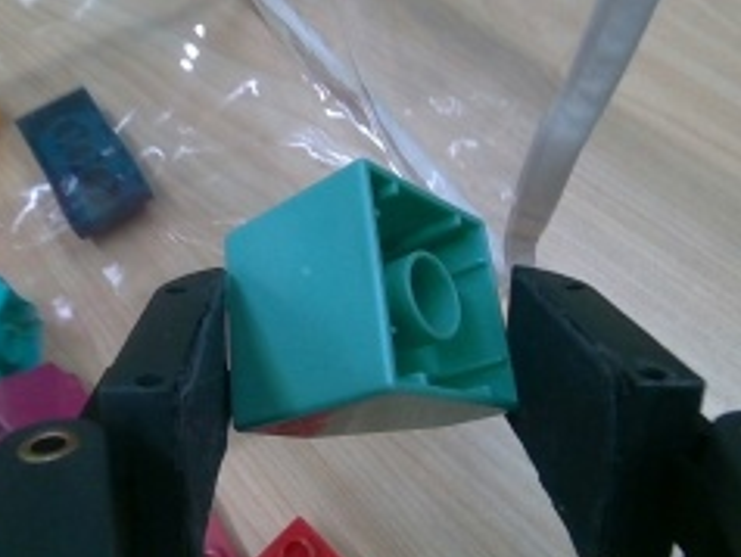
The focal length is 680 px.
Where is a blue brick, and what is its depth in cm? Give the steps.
Position in the image: (98, 185)
Endpoints: (50, 182), (120, 142)
Size in the image = sqrt((120 - 50)^2 + (182 - 142)^2) = 81 px
Physical size: about 3.0 cm
Depth = focal length * physical size / size in the image = 680 * 3.0 / 81 = 25.2 cm
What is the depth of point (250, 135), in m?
0.273
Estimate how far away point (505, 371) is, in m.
0.098
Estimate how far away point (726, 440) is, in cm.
6.6
